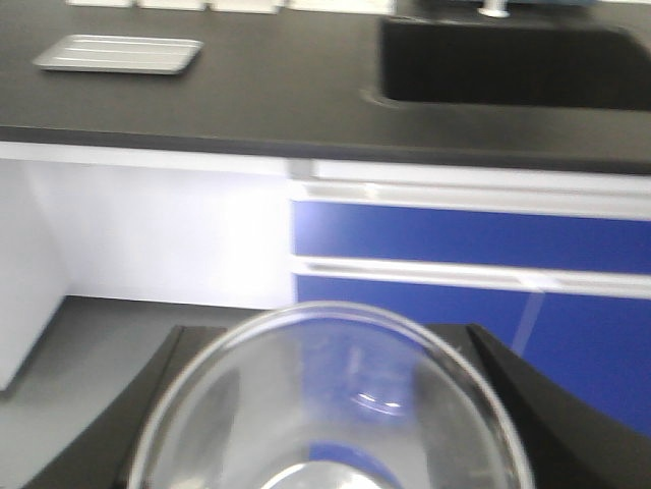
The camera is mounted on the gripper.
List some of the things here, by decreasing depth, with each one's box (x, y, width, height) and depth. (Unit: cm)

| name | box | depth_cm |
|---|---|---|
| black sink | [380, 17, 271, 94] | 107.0 |
| silver metal tray | [34, 35, 168, 39] | 88.7 |
| blue cabinet | [524, 293, 127, 143] | 87.9 |
| blue cabinet | [296, 276, 234, 69] | 84.0 |

